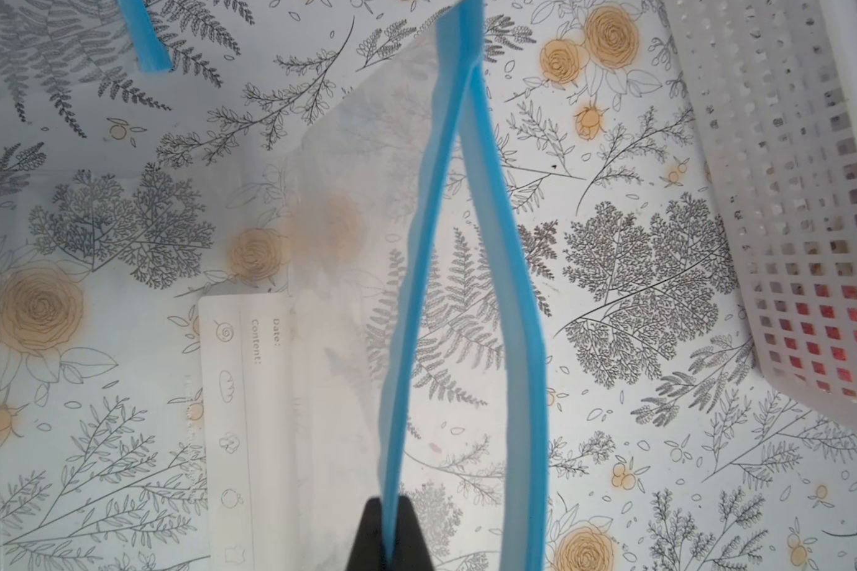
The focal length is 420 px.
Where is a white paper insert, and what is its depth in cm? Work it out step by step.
Location: (245, 322)
Edges: (205, 446), (294, 442)
Span in the image = √((294 − 205)² + (446 − 442)²) = 89 px
Physical span ≈ 4.5 cm
Depth = focal length × physical span / span in the image = 420 × 4.5 / 89 = 21.2 cm
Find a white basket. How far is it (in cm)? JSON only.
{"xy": [821, 2], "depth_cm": 17.2}
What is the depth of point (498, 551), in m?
0.24
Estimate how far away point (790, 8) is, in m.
0.19
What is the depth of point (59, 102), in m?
0.21
